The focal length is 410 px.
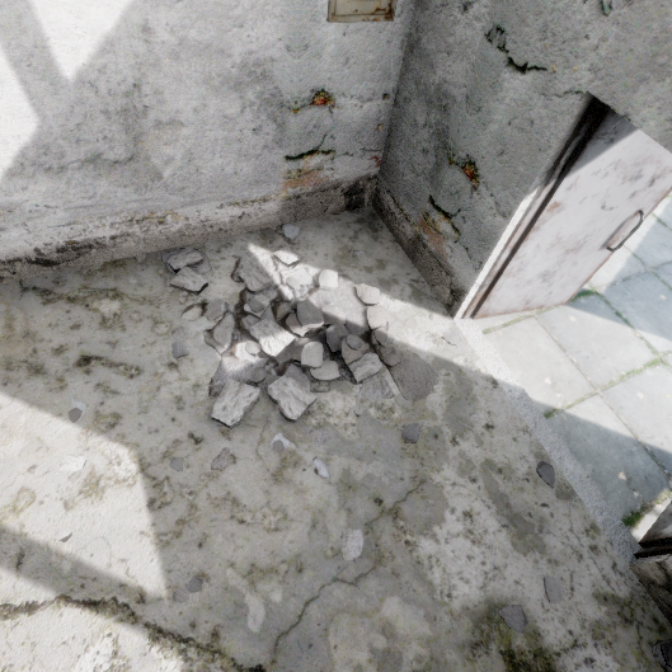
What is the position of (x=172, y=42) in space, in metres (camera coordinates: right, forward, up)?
(-1.10, 2.83, 1.99)

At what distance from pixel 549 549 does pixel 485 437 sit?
906 mm

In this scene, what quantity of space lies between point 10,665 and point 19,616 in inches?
9.0

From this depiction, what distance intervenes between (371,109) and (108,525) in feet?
13.2

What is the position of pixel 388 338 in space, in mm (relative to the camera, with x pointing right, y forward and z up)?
(503, 3821, -26)

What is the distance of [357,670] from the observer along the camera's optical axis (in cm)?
245

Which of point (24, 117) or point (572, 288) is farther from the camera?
point (572, 288)

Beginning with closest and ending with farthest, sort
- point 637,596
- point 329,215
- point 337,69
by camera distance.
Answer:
point 637,596 → point 337,69 → point 329,215

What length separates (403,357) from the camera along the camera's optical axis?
372 cm

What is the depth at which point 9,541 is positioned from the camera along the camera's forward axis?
267 centimetres

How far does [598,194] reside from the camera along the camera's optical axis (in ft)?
9.65

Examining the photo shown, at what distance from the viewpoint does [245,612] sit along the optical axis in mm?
2565

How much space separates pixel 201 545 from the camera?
9.02 ft

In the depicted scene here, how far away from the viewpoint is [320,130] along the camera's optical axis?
3.81 metres

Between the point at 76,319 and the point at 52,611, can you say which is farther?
the point at 76,319

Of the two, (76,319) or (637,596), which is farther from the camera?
(76,319)

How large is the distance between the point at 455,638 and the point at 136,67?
436cm

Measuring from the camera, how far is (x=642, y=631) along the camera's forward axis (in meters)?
2.68

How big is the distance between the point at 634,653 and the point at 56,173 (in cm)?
534

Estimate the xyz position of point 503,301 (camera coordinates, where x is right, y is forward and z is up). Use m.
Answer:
(1.66, 3.92, 0.34)

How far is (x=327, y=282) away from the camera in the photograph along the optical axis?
4.04 m

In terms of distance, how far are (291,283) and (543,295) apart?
2534 millimetres

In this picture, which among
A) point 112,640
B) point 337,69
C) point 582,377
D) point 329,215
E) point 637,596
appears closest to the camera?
point 112,640
